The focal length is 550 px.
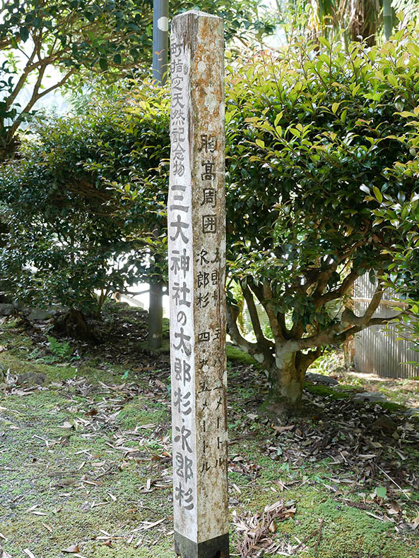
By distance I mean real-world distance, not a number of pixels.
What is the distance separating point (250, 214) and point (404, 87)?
4.49ft

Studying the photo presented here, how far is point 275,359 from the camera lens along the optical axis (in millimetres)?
4469

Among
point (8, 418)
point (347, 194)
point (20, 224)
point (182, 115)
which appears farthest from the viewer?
point (20, 224)

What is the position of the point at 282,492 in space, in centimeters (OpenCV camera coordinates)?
(44, 131, 336)

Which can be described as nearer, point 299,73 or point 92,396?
point 299,73

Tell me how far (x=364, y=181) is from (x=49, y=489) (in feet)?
8.71

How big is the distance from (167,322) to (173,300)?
503cm

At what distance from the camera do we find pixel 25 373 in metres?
5.22

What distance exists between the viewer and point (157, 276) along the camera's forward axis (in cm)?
555

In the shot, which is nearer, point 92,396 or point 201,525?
point 201,525

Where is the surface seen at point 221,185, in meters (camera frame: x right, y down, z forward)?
(0.06, -0.44, 2.60)

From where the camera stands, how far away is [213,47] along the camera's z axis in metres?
2.49

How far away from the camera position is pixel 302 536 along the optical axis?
2.93m

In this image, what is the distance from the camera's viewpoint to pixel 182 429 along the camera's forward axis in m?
2.65

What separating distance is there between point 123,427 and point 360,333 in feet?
16.0

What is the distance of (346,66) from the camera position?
3.47 meters

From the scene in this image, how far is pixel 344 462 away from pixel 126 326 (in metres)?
4.02

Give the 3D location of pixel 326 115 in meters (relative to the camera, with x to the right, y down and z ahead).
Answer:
(0.76, -1.07, 3.57)

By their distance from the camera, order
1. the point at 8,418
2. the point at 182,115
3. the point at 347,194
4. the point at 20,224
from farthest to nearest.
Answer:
the point at 20,224, the point at 8,418, the point at 347,194, the point at 182,115

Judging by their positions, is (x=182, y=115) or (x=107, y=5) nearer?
(x=182, y=115)

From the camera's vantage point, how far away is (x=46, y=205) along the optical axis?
6.02 meters

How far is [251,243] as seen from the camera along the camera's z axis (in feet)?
13.3

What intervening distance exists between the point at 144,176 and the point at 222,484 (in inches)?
114
